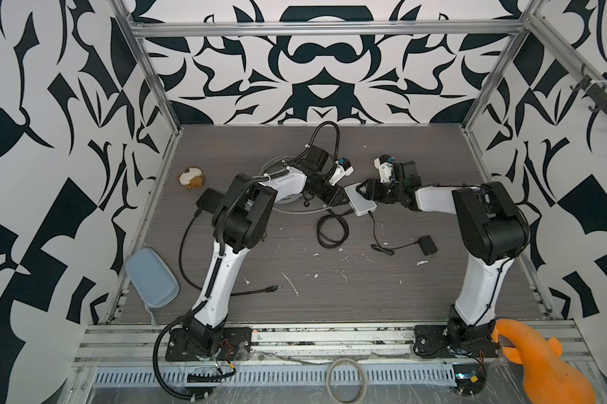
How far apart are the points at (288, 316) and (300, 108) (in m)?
0.752
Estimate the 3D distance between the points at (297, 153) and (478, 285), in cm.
71.8
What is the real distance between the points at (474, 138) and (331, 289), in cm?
87.1
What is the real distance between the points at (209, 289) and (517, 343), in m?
0.718
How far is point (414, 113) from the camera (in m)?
1.257
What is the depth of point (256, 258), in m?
0.904
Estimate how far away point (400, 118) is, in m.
1.272
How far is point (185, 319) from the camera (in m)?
0.648
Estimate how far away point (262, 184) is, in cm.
63.3
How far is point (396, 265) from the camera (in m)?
0.889
